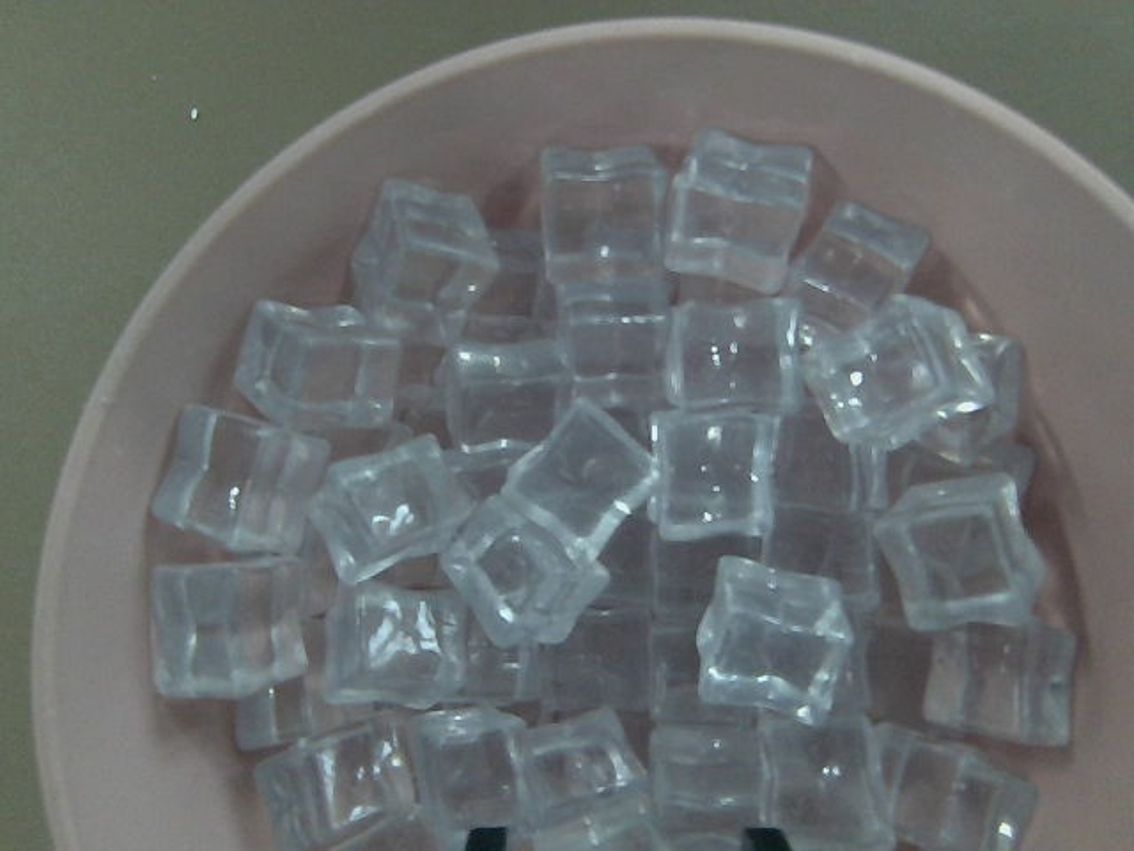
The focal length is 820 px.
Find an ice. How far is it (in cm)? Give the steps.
Position in the image: (238, 486)
Edges: (172, 461), (307, 505)
Apparent span = sqrt((307 - 172)^2 + (505 - 461)^2) = 142 px
Actual span ≈ 2.5 cm
Distance from the camera = focal length * actual span / apparent span = 820 * 2.5 / 142 = 14.4 cm
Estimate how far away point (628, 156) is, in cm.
16.0
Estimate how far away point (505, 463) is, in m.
0.167
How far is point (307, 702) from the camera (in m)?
0.159
